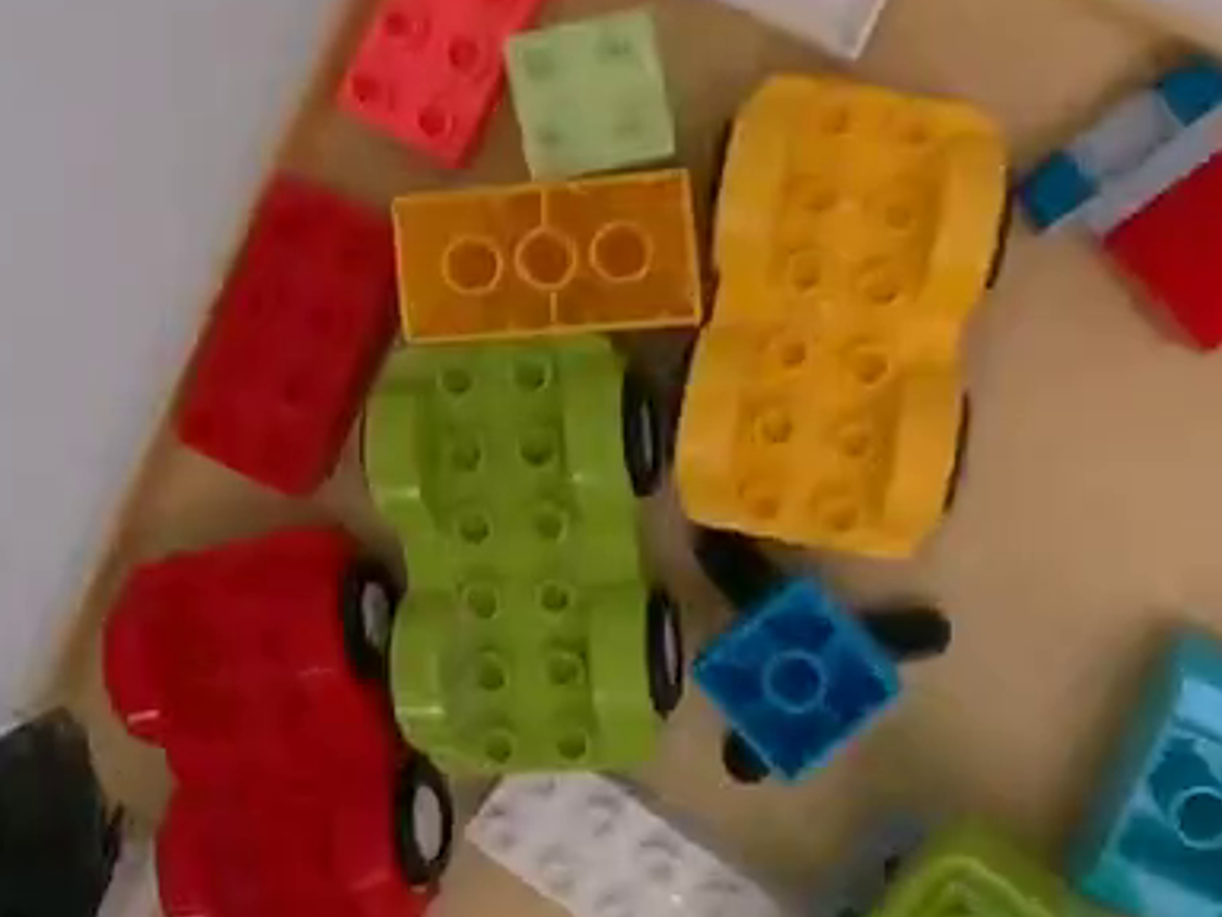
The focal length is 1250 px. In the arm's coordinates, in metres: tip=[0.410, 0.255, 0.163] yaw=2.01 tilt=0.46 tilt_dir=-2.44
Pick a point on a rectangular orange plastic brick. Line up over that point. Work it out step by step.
Rectangular orange plastic brick: pixel (552, 256)
Spot straight below the gripper: (806, 480)
Offset right in the picture ≈ -0.053 m
Offset up in the picture ≈ 0.047 m
Picture right, in the arm's axes = (cos(yaw), sin(yaw)) = (cos(2.01), sin(2.01)) = (-0.425, 0.905)
Picture up, in the arm's axes = (-sin(yaw), cos(yaw)) = (-0.905, -0.425)
Move = offset right × picture right + offset up × picture up = -0.053 × (-0.425, 0.905) + 0.047 × (-0.905, -0.425) = (-0.020, -0.068) m
Target = tip + move = (0.410, 0.255) + (-0.020, -0.068) = (0.390, 0.187) m
Distance to move = √((-0.020)² + (-0.068)²) = 0.071 m
Already lined up (within 0.02 m)? 0.071 ≥ 0.02, so no
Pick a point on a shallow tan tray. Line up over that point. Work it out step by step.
Shallow tan tray: pixel (1182, 482)
Spot straight below the gripper: (806, 480)
Offset right in the picture ≈ 0.082 m
Offset up in the picture ≈ -0.003 m
Picture right, in the arm's axes = (cos(yaw), sin(yaw)) = (cos(2.01), sin(2.01)) = (-0.425, 0.905)
Picture up, in the arm's axes = (-sin(yaw), cos(yaw)) = (-0.905, -0.425)
Move = offset right × picture right + offset up × picture up = 0.082 × (-0.425, 0.905) + (-0.003) × (-0.905, -0.425) = (-0.032, 0.075) m
Target = tip + move = (0.410, 0.255) + (-0.032, 0.075) = (0.378, 0.330) m
Distance to move = √((-0.032)² + 0.075²) = 0.082 m
Already lined up (within 0.02 m)? 0.082 ≥ 0.02, so no
